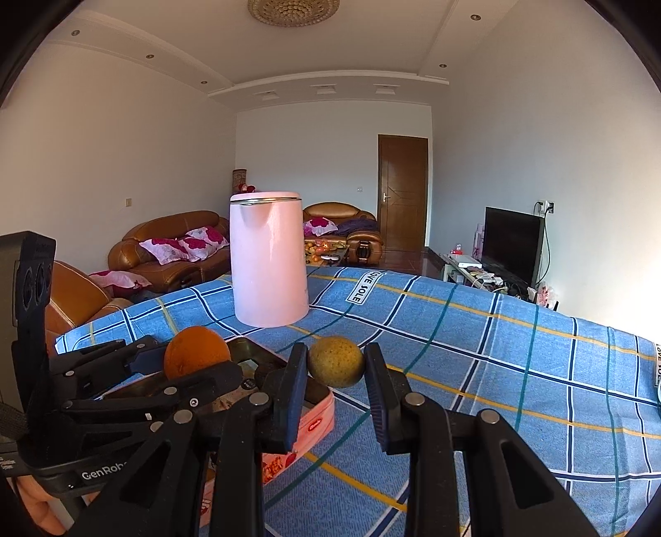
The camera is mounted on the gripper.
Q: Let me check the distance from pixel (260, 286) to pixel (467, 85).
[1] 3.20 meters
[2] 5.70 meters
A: [1] 3.20 meters
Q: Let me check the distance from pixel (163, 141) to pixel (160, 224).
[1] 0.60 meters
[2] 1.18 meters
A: [2] 1.18 meters
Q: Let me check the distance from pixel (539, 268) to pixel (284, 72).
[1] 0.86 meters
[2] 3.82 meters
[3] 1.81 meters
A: [2] 3.82 meters
